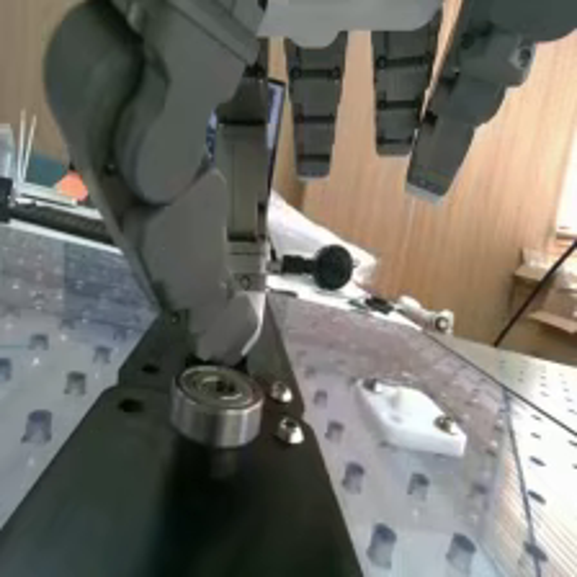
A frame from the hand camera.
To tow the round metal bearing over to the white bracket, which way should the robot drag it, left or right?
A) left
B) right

B

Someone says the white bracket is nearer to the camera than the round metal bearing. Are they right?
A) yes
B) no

B

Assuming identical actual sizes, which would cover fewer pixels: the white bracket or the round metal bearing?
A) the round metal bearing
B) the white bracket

B

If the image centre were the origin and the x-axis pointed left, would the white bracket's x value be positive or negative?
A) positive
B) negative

B

